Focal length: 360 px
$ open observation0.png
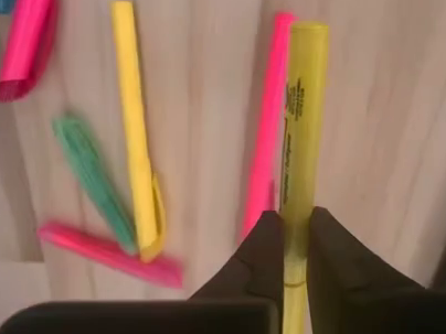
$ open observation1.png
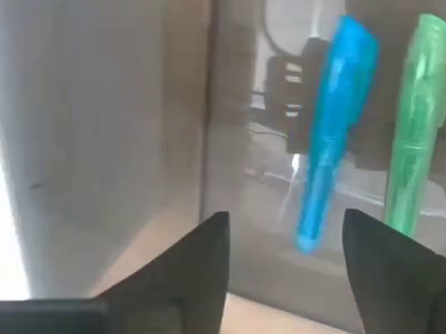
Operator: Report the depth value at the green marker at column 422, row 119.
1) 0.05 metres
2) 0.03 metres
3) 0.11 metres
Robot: 3
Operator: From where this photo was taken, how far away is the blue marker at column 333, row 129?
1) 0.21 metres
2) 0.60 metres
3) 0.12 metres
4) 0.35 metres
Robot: 3
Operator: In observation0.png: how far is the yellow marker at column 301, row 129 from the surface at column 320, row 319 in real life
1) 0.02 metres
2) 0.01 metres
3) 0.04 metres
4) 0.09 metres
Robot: 3
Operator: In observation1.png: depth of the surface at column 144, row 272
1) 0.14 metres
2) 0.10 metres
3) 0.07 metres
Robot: 3
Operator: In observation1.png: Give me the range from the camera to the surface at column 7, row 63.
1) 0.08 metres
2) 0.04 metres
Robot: 1
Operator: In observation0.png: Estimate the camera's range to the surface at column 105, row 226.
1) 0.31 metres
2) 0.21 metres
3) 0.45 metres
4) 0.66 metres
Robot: 2
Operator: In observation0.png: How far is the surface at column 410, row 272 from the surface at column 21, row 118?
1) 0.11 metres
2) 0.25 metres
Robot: 2
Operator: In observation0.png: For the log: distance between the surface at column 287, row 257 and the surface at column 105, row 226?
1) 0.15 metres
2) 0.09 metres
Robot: 1
